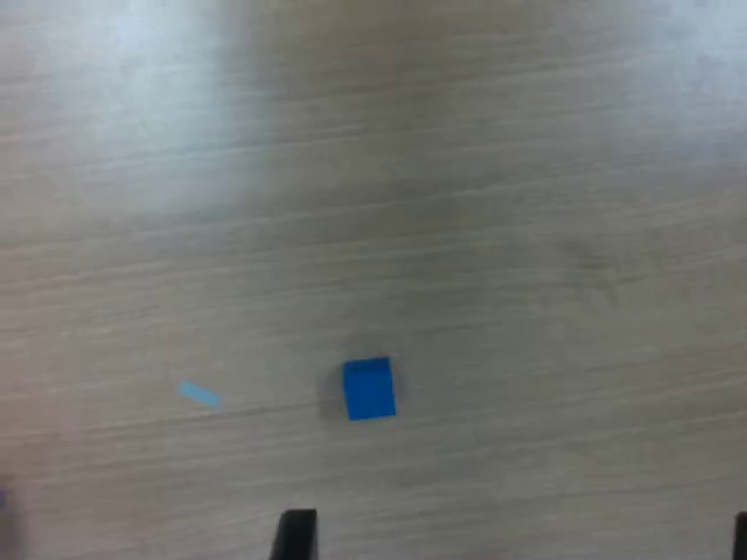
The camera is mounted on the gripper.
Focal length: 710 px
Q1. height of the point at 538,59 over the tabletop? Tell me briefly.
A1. Its height is 0.0 cm.

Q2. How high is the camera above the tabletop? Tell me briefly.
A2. The camera is at 38.0 cm.

